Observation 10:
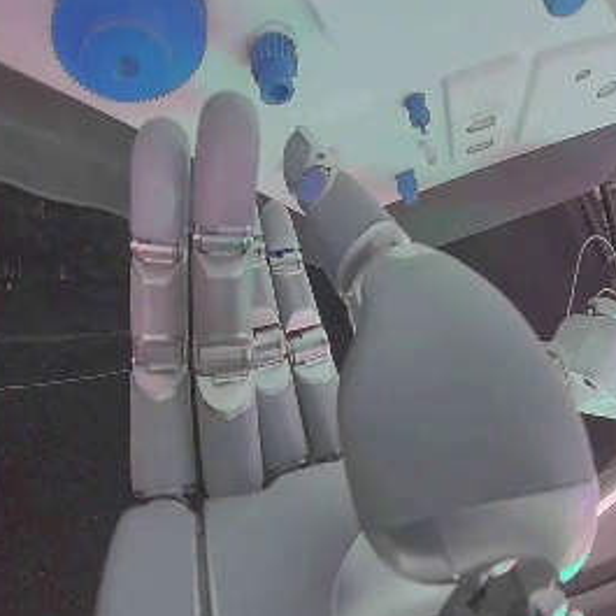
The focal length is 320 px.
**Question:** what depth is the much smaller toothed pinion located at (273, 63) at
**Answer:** It's about 117 mm away.

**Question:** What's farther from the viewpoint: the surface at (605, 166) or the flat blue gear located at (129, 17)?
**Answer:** It would be the surface at (605, 166).

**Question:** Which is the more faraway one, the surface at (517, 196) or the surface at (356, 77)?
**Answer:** The surface at (517, 196) sits farther back.

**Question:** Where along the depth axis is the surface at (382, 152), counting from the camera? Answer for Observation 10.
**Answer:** Looks like 238 mm.

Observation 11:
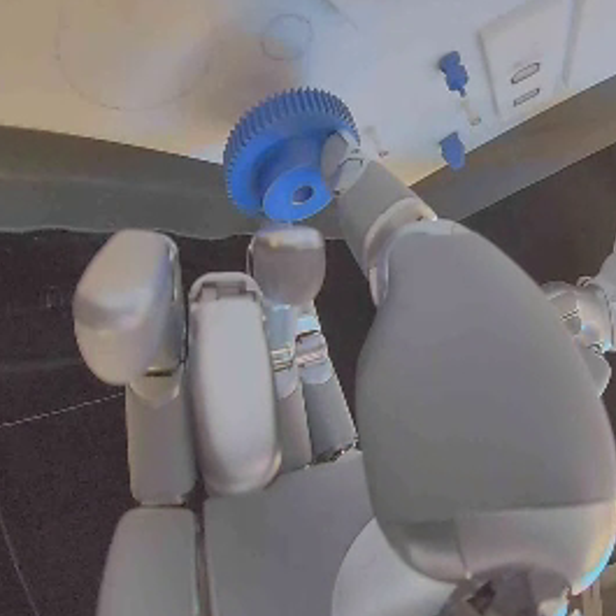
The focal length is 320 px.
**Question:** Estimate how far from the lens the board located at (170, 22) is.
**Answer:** It's about 93 mm away.

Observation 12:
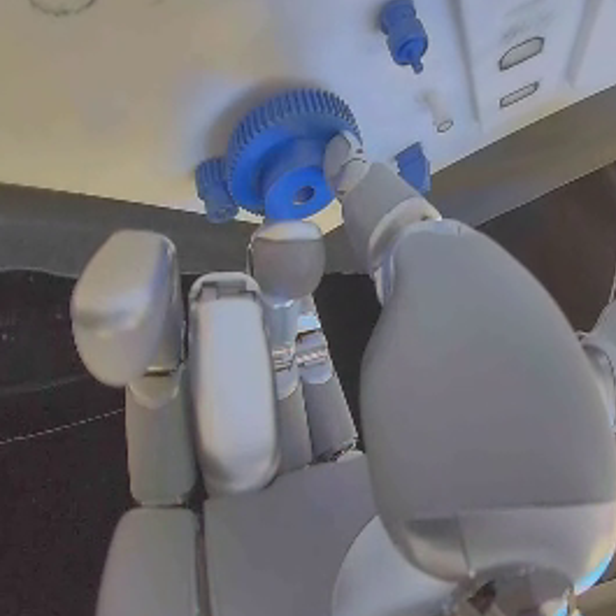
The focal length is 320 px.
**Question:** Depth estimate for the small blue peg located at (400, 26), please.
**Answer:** Somewhere near 84 mm.

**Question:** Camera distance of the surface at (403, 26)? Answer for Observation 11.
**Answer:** Around 122 mm.

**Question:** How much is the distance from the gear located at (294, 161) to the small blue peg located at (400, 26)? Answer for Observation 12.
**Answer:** The distance is about 59 mm.

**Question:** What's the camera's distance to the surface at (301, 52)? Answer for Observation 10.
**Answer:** About 132 mm.

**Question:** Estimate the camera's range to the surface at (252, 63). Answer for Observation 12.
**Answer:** 97 mm from the camera.

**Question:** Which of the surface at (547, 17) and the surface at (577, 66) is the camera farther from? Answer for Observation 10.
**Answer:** I'd go with the surface at (577, 66).

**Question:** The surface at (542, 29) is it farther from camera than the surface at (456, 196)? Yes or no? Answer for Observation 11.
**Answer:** No

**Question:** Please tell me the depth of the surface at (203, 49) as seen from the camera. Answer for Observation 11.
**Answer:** Approximately 110 mm.

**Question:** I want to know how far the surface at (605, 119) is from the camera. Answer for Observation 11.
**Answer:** The surface at (605, 119) sits about 268 mm away.

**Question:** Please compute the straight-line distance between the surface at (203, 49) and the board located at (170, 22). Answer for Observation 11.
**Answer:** Around 19 mm, point to point.

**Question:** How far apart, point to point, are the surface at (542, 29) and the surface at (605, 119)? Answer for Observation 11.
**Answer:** ~320 mm

